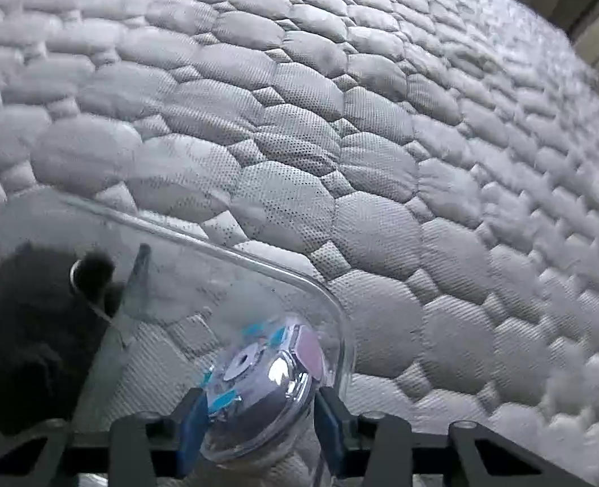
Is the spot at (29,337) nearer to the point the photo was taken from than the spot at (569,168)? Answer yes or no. Yes
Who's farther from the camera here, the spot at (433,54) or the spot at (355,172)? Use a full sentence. Comparing the spot at (355,172) and the spot at (433,54), the more distant object is the spot at (433,54).
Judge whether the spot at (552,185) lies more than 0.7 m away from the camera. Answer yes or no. No
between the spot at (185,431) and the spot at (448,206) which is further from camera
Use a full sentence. Comparing the spot at (185,431) with the spot at (448,206), the object at greater depth is the spot at (448,206).
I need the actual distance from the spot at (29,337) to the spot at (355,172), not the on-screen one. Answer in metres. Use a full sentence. As the crow flies, the spot at (29,337) to the spot at (355,172) is 0.261 m.
